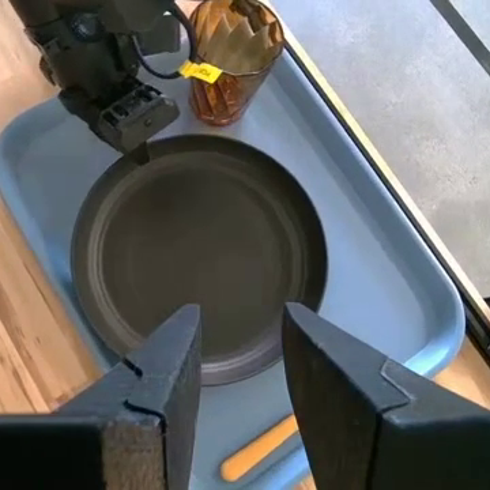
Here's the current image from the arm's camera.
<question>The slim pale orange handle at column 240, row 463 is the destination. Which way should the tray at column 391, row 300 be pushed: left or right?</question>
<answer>Left</answer>
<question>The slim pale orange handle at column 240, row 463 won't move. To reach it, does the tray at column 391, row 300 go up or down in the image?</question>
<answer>Down</answer>
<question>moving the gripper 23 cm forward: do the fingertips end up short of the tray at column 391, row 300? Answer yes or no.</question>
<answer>Yes</answer>
